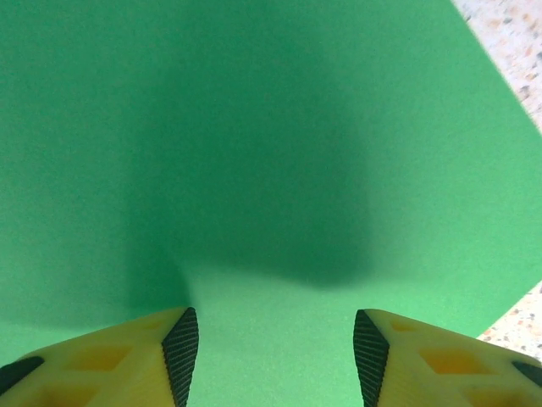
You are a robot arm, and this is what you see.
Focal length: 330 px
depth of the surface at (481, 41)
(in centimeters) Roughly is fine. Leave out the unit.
10

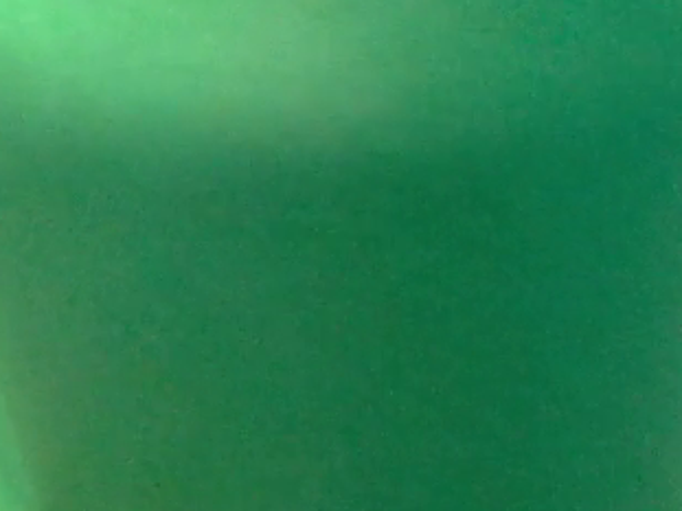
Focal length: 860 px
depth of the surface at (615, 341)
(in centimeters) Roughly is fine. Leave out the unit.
9

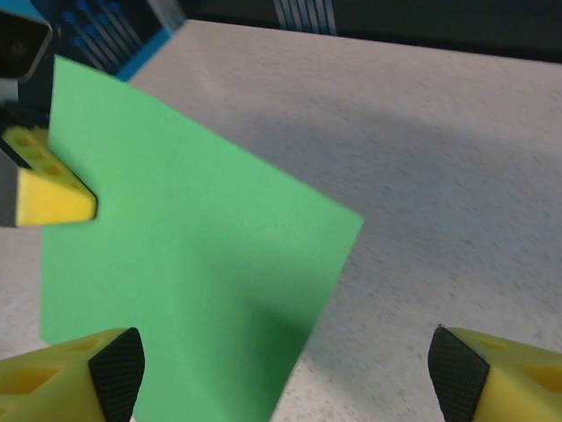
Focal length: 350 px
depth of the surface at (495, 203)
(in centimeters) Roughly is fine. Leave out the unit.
38

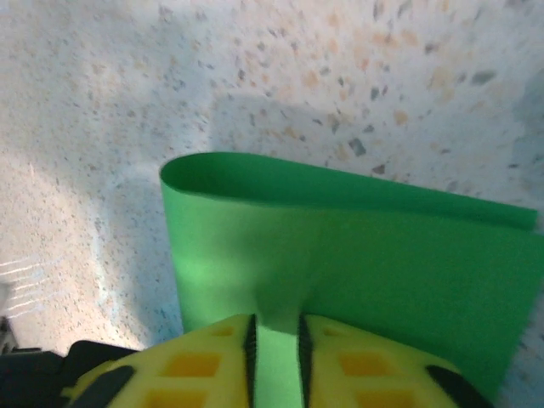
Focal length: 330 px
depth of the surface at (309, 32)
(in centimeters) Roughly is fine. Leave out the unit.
8

